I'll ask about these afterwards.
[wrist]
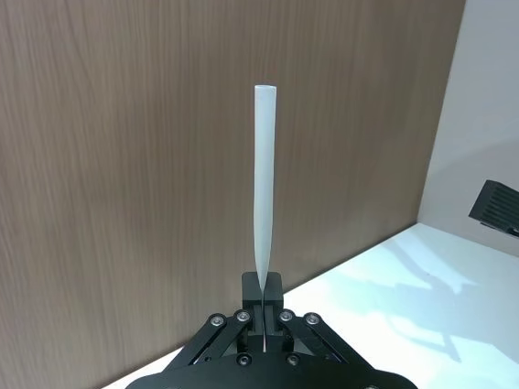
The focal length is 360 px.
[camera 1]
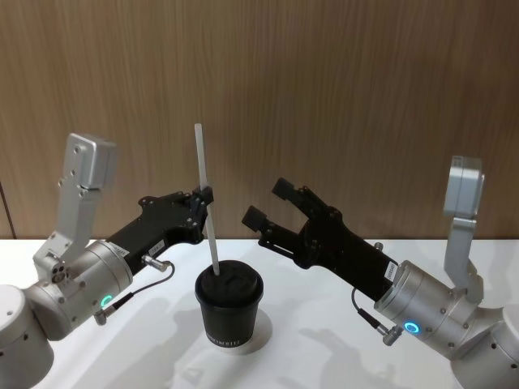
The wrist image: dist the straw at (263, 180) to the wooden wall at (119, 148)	19.6 centimetres
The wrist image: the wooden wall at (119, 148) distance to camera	30.3 centimetres
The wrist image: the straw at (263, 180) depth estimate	15.3 centimetres
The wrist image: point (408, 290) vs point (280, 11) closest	point (280, 11)
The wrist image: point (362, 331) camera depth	46.9 centimetres
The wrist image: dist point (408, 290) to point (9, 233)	53.3 centimetres
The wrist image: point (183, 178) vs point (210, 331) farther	point (183, 178)
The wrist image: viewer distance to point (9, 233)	26.3 centimetres
